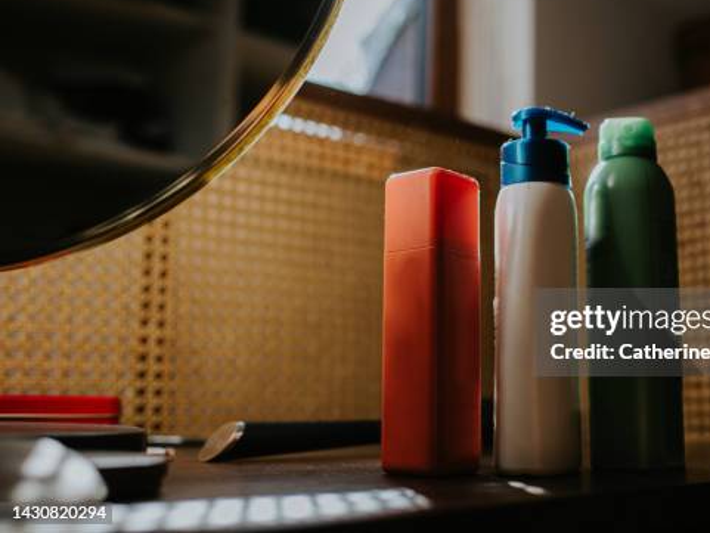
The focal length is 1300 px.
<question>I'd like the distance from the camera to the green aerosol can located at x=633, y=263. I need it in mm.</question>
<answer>~707 millimeters</answer>
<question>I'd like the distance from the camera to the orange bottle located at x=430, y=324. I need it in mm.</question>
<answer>~666 millimeters</answer>
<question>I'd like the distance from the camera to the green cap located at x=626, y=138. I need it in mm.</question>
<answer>~724 millimeters</answer>
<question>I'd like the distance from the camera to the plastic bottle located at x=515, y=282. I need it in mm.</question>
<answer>~670 millimeters</answer>
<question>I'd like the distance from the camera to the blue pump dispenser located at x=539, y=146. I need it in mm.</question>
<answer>~678 millimeters</answer>
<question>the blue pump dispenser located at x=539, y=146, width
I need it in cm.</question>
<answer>~3.9 centimeters</answer>
